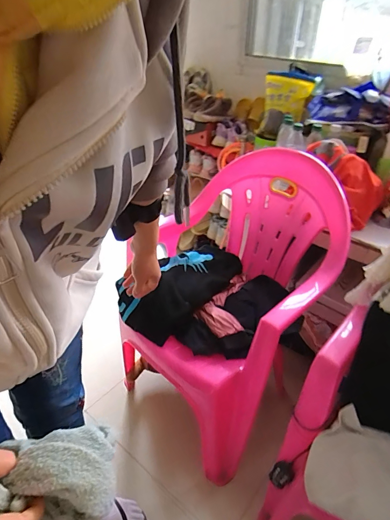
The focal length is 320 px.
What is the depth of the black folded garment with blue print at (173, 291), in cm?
95.8
